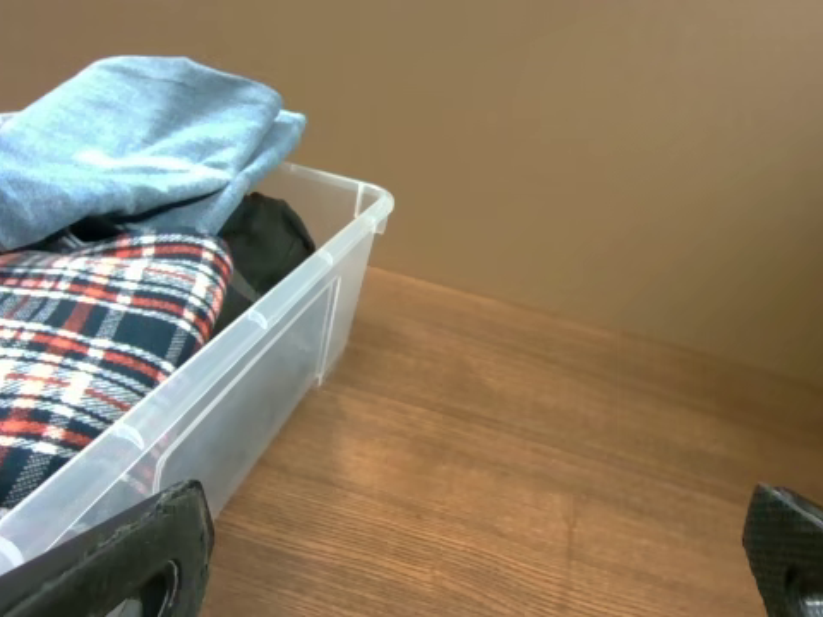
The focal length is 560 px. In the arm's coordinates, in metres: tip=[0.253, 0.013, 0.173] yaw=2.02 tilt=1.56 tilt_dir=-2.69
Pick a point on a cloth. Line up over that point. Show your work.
Cloth: pixel (144, 146)
Where the gripper would land: below the picture
Offset right in the picture ≈ -0.236 m
Offset up in the picture ≈ 0.311 m
Picture right, in the arm's axes = (cos(yaw), sin(yaw)) = (cos(2.02), sin(2.02)) = (-0.434, 0.901)
Picture up, in the arm's axes = (-sin(yaw), cos(yaw)) = (-0.901, -0.434)
Move = offset right * picture right + offset up * picture up = -0.236 * (-0.434, 0.901) + 0.311 * (-0.901, -0.434) = (-0.178, -0.348) m
Goal = tip + move = (0.253, 0.013) + (-0.178, -0.348) = (0.075, -0.335) m
Distance to move = sqrt((-0.178)^2 + (-0.348)^2) = 0.391 m
Lined up to begin with (within 0.02 m)? 0.391 >= 0.02, so no
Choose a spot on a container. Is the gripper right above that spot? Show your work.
Container: pixel (247, 365)
Where the gripper would land: below the picture
Offset right in the picture ≈ -0.090 m
Offset up in the picture ≈ 0.130 m
Picture right, in the arm's axes = (cos(yaw), sin(yaw)) = (cos(2.02), sin(2.02)) = (-0.434, 0.901)
Picture up, in the arm's axes = (-sin(yaw), cos(yaw)) = (-0.901, -0.434)
Move = offset right * picture right + offset up * picture up = -0.090 * (-0.434, 0.901) + 0.130 * (-0.901, -0.434) = (-0.078, -0.138) m
Goal = tip + move = (0.253, 0.013) + (-0.078, -0.138) = (0.175, -0.125) m
Distance to move = sqrt((-0.078)^2 + (-0.138)^2) = 0.159 m
Lined up (within 0.02 m)? 0.159 >= 0.02, so no
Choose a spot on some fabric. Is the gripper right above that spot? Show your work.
Fabric: pixel (266, 237)
Where the gripper would land: below the picture
Offset right in the picture ≈ -0.147 m
Offset up in the picture ≈ 0.304 m
Picture right, in the arm's axes = (cos(yaw), sin(yaw)) = (cos(2.02), sin(2.02)) = (-0.434, 0.901)
Picture up, in the arm's axes = (-sin(yaw), cos(yaw)) = (-0.901, -0.434)
Move = offset right * picture right + offset up * picture up = -0.147 * (-0.434, 0.901) + 0.304 * (-0.901, -0.434) = (-0.210, -0.264) m
Goal = tip + move = (0.253, 0.013) + (-0.210, -0.264) = (0.043, -0.251) m
Distance to move = sqrt((-0.210)^2 + (-0.264)^2) = 0.337 m
Lined up (within 0.02 m)? 0.337 >= 0.02, so no
